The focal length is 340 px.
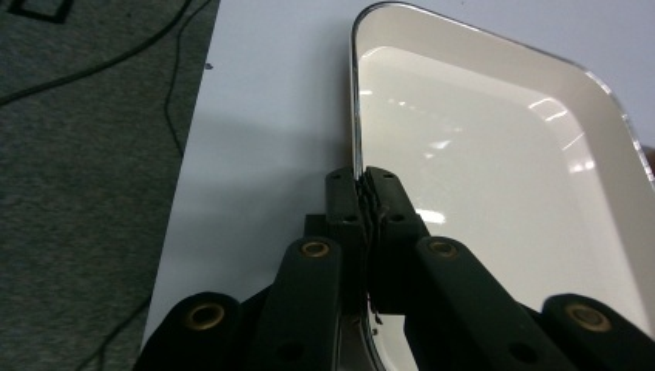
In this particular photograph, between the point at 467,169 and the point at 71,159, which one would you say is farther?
the point at 71,159

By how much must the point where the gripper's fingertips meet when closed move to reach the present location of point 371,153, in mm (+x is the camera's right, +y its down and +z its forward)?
(6, -14, 14)

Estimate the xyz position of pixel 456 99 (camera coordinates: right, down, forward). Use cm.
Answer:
(6.1, -4.1, 15.7)

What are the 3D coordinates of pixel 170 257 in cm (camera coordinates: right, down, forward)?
(-4.5, 2.0, 9.5)

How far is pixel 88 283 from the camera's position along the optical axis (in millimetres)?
598

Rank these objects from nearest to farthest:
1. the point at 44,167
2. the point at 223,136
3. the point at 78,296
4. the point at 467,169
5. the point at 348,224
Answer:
the point at 348,224 → the point at 223,136 → the point at 467,169 → the point at 78,296 → the point at 44,167

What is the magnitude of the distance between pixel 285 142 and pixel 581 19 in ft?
0.807

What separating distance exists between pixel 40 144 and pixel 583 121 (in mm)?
842

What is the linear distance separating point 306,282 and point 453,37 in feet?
0.435

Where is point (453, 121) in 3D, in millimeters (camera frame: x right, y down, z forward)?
(57, -29, 151)

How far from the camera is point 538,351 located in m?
0.046

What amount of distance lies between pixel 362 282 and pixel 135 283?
675 mm

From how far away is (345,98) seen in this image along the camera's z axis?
138mm

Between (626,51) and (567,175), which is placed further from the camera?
(626,51)

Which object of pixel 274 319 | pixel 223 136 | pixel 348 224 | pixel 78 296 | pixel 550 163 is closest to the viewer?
pixel 274 319

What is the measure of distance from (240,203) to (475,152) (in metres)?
0.103

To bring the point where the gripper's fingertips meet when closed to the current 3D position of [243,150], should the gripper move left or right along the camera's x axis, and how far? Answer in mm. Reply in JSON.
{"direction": "left", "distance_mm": 39}

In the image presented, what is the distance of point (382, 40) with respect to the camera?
147mm

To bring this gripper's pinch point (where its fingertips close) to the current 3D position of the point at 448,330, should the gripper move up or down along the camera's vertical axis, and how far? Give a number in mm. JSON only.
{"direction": "down", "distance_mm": 22}

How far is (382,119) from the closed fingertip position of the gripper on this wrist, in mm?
39

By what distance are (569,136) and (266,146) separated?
156mm

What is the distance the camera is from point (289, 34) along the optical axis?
14.1 cm

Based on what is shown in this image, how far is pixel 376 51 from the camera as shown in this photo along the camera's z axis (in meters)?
0.150

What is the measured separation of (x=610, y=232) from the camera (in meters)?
0.152

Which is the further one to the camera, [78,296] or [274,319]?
[78,296]

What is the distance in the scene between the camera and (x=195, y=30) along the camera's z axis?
2.821 feet

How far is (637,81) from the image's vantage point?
226mm
